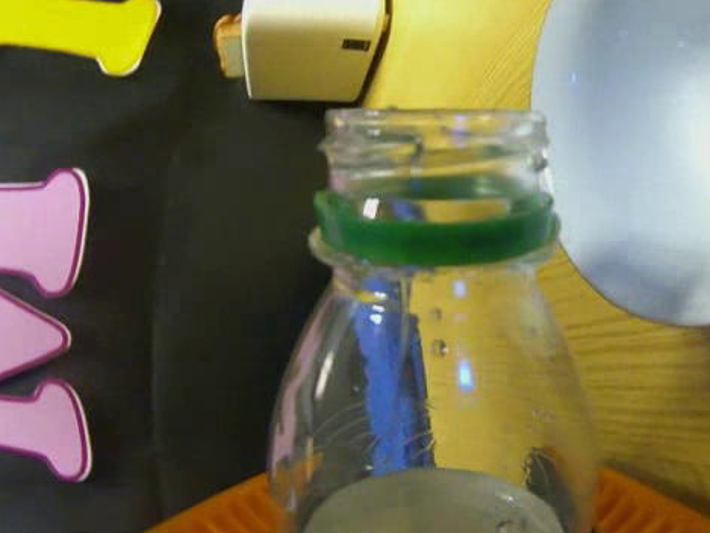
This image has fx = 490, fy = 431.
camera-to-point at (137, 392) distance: 0.44 m.
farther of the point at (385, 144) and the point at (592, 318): The point at (592, 318).
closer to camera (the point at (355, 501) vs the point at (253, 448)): The point at (355, 501).
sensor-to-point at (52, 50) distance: 0.45 m.
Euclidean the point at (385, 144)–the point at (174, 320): 0.45 m.
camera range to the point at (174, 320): 0.47 m.
